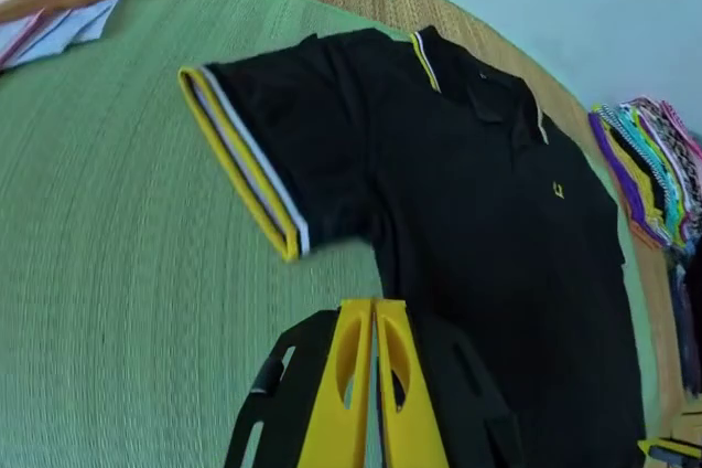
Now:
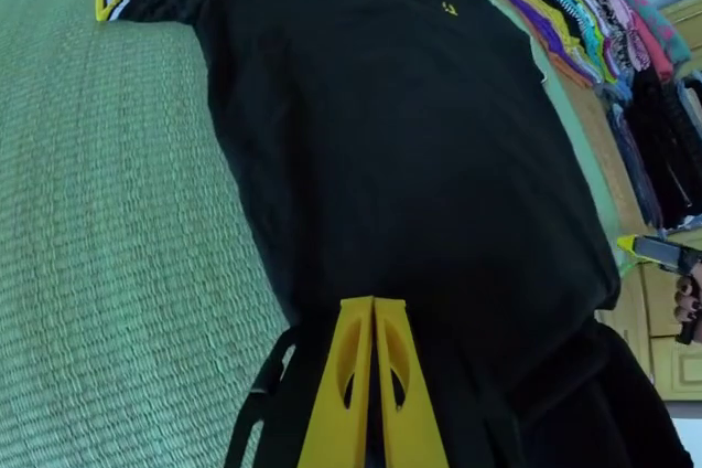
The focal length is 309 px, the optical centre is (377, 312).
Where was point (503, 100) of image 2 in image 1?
[585, 309]
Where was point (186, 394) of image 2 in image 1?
out of view
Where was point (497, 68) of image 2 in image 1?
[587, 266]
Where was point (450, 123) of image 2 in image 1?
[538, 354]
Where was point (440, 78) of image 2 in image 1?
[539, 300]
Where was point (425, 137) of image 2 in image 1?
[516, 376]
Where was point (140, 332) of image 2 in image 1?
out of view
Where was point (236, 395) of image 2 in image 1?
out of view
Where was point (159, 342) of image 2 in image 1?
out of view
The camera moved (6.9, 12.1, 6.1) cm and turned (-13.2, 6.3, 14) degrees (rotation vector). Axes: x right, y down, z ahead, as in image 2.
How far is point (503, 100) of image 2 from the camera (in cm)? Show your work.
Same point in image 1: (585, 309)
Lens distortion: too large to triangulate
Depth ≈ 34.3 cm
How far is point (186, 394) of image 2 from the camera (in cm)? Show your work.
Same point in image 1: out of view, so can't triangulate
Depth ≈ 14.3 cm
